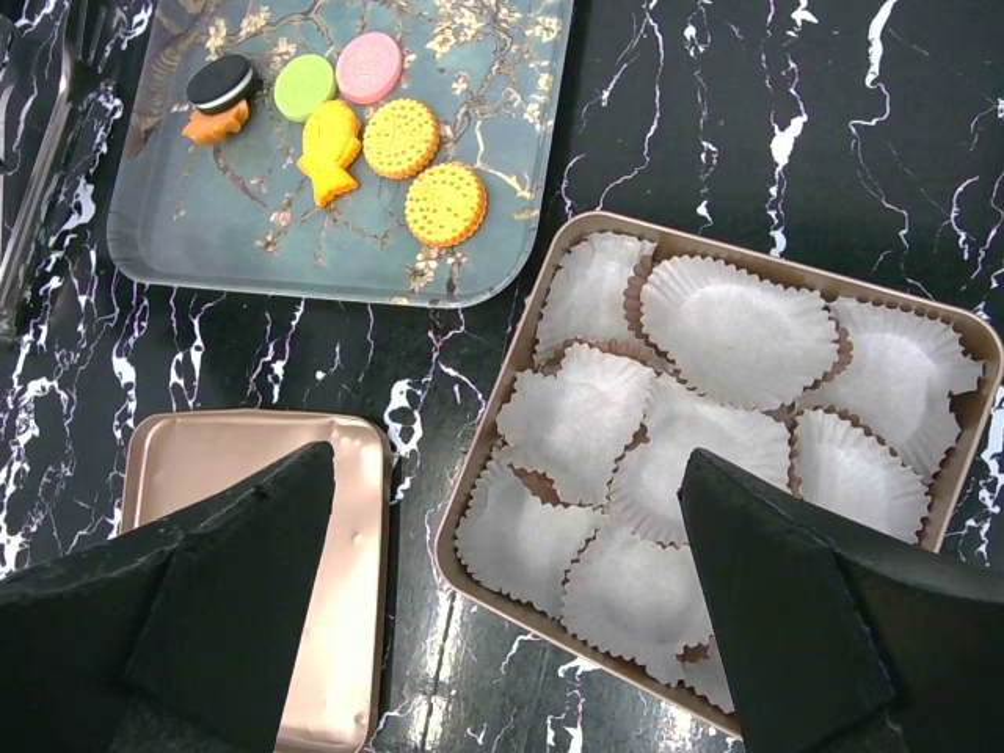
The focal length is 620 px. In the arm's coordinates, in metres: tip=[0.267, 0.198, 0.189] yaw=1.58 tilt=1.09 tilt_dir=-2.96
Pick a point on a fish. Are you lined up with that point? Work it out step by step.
Fish: at (333, 145)
Where the gripper would land, going straight down: (605, 482)
Gap right in the picture: about -0.154 m
Gap up in the picture: about 0.201 m
Picture right, in the arm's axes = (cos(yaw), sin(yaw)) = (cos(1.58), sin(1.58)) = (-0.009, 1.000)
Picture up, in the arm's axes = (-sin(yaw), cos(yaw)) = (-1.000, -0.009)
Move = gap right * picture right + gap up * picture up = -0.154 * (-0.009, 1.000) + 0.201 * (-1.000, -0.009) = (-0.200, -0.156) m
Goal = tip + move = (0.267, 0.198) + (-0.200, -0.156) = (0.067, 0.042) m
Distance to move = sqrt((-0.200)^2 + (-0.156)^2) = 0.254 m
Lined up (within 0.02 m)? 0.254 >= 0.02, so no
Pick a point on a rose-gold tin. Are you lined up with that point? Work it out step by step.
Rose-gold tin: at (185, 455)
Where the gripper would land, going straight down: (605, 482)
Gap right in the picture: about -0.272 m
Gap up in the picture: about 0.022 m
Picture right, in the arm's axes = (cos(yaw), sin(yaw)) = (cos(1.58), sin(1.58)) = (-0.009, 1.000)
Picture up, in the arm's axes = (-sin(yaw), cos(yaw)) = (-1.000, -0.009)
Move = gap right * picture right + gap up * picture up = -0.272 * (-0.009, 1.000) + 0.022 * (-1.000, -0.009) = (-0.020, -0.272) m
Goal = tip + move = (0.267, 0.198) + (-0.020, -0.272) = (0.247, -0.074) m
Distance to move = sqrt((-0.020)^2 + (-0.272)^2) = 0.273 m
Lined up (within 0.02 m)? 0.273 >= 0.02, so no
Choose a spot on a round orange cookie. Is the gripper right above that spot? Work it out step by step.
Round orange cookie: at (447, 200)
Where the gripper would land, going straight down: (605, 482)
Gap right in the picture: about -0.084 m
Gap up in the picture: about 0.158 m
Picture right, in the arm's axes = (cos(yaw), sin(yaw)) = (cos(1.58), sin(1.58)) = (-0.009, 1.000)
Picture up, in the arm's axes = (-sin(yaw), cos(yaw)) = (-1.000, -0.009)
Move = gap right * picture right + gap up * picture up = -0.084 * (-0.009, 1.000) + 0.158 * (-1.000, -0.009) = (-0.157, -0.085) m
Goal = tip + move = (0.267, 0.198) + (-0.157, -0.085) = (0.110, 0.113) m
Distance to move = sqrt((-0.157)^2 + (-0.085)^2) = 0.179 m
Lined up (within 0.02 m)? 0.179 >= 0.02, so no
